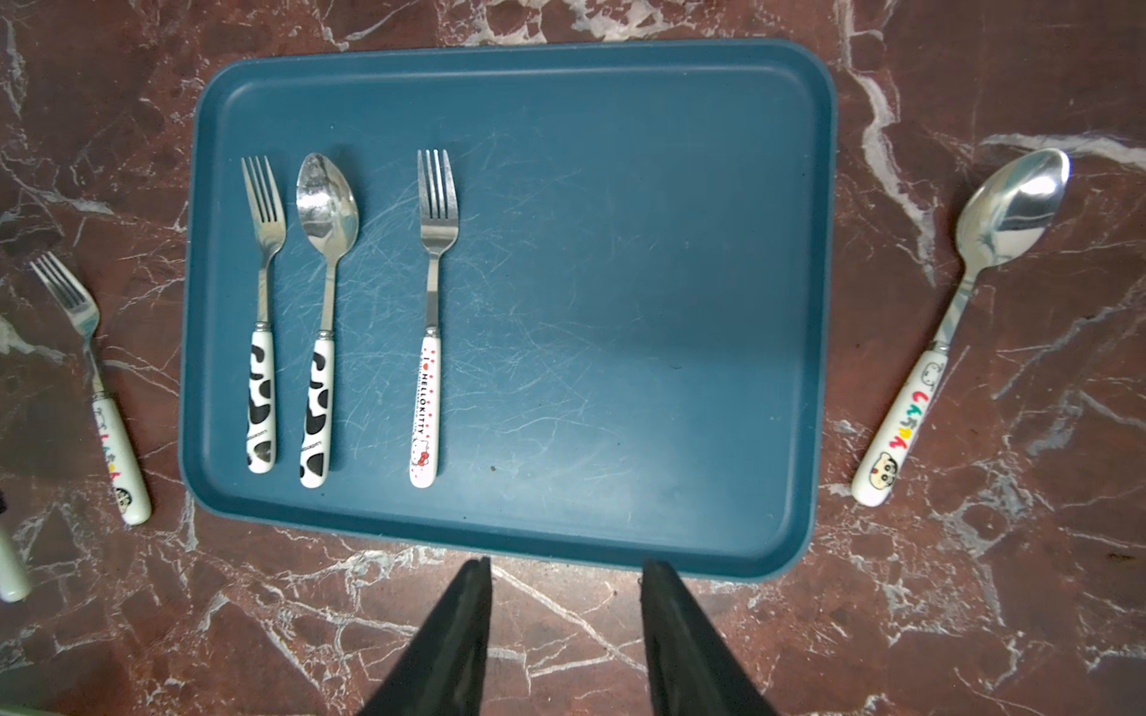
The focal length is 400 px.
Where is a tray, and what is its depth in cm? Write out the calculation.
Pixel: (634, 269)
Edge pixels: (186, 281), (826, 313)
Apparent size = √((826 − 186)² + (313 − 281)²) = 641 px
Real size ≈ 38.5 cm
Depth = focal length × real size / apparent size = 400 × 38.5 / 641 = 24.0 cm
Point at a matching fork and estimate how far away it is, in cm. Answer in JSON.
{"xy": [436, 177], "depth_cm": 24.0}
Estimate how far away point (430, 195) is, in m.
0.241
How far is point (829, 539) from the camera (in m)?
0.222
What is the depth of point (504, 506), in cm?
23.9
